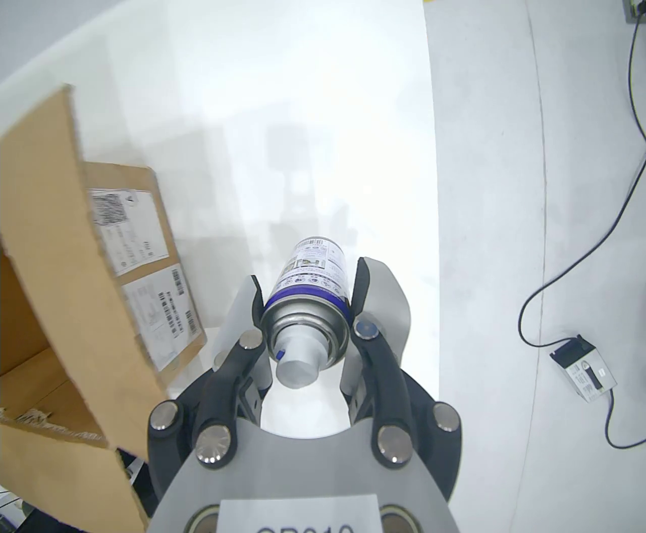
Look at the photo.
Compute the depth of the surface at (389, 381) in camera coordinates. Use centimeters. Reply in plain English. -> The distance from the camera to the surface at (389, 381) is 7.2 cm.
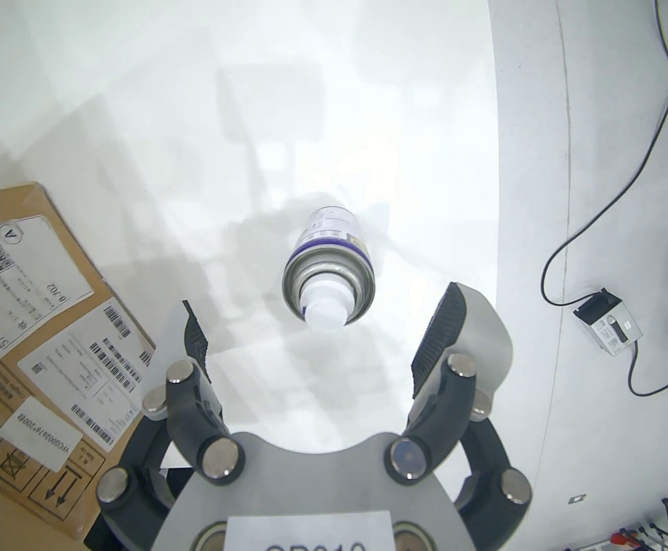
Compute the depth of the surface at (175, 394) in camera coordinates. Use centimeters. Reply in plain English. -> The distance from the camera to the surface at (175, 394) is 7.1 cm.
